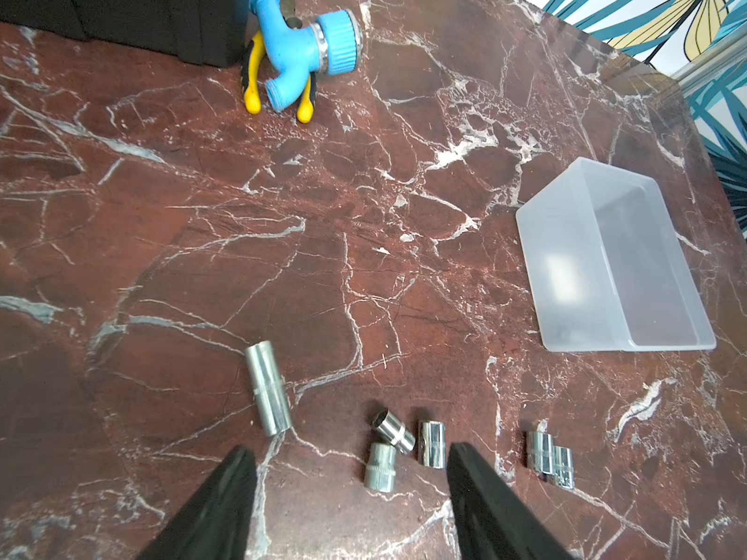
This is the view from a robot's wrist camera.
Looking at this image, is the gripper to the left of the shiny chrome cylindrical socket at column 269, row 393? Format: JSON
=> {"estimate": false}
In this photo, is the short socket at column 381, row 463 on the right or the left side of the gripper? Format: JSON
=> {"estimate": "right"}
